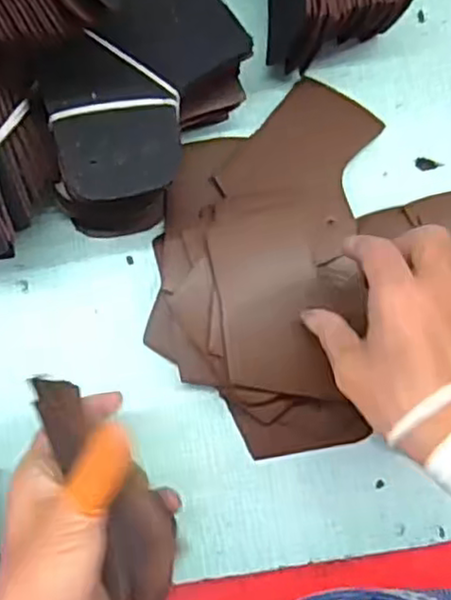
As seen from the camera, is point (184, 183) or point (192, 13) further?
point (184, 183)

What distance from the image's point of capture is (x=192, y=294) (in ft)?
1.414

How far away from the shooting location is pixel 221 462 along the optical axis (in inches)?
18.12

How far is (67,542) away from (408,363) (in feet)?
0.598

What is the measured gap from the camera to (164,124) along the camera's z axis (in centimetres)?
37.4

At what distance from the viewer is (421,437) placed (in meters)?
0.326

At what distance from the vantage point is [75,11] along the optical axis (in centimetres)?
30.0

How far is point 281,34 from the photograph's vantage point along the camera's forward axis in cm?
44.6

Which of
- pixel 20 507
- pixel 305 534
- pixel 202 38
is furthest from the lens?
pixel 305 534

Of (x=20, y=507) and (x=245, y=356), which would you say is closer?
(x=20, y=507)

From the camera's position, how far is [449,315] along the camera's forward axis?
1.103 ft

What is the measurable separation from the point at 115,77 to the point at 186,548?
0.305 m

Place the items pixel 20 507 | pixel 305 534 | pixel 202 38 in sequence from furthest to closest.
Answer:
pixel 305 534
pixel 202 38
pixel 20 507

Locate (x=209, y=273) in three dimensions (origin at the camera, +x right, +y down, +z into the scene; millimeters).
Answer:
(-10, -17, 428)

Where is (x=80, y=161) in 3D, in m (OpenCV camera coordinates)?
(-0.080, -0.077, 0.369)

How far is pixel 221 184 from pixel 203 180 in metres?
0.012

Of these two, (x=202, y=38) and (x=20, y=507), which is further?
(x=202, y=38)

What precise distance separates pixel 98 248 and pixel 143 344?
7.1 cm

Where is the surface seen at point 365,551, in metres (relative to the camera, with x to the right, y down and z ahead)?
(0.094, 0.168, 0.468)

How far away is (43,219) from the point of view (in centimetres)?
45.5

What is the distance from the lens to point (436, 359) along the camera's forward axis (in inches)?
12.83

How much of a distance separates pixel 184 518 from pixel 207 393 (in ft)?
0.276

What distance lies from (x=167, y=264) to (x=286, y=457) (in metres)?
0.153
